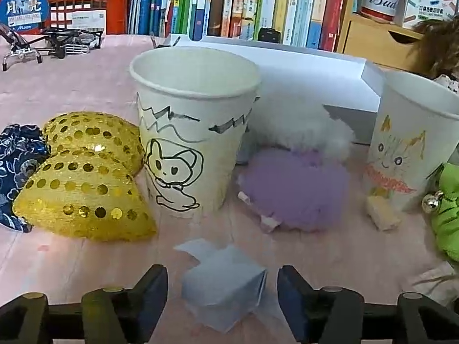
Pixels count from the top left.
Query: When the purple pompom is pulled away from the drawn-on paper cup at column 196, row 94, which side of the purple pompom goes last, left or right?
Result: left
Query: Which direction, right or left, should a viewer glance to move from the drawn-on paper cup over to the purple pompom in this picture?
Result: right
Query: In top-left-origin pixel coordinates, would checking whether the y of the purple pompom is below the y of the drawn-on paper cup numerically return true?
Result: no
